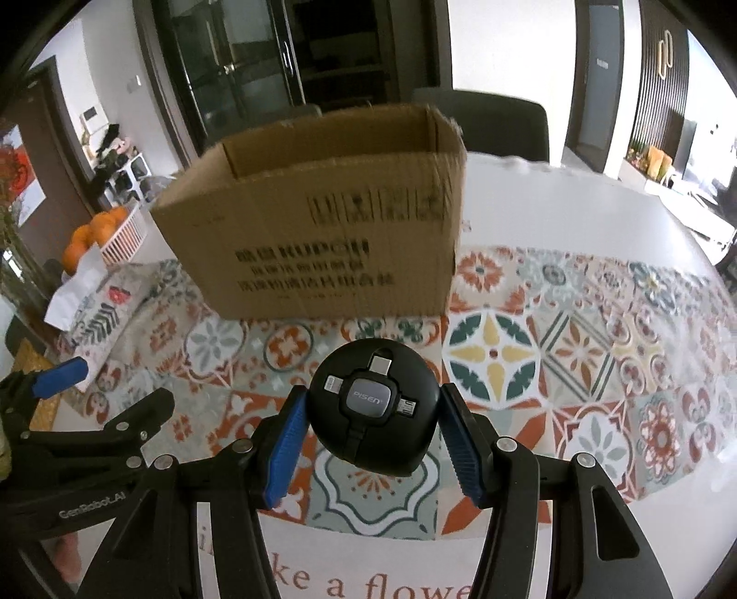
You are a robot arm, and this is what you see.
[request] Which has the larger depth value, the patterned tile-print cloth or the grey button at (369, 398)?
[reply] patterned tile-print cloth
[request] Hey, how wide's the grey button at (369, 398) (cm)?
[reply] 1.5
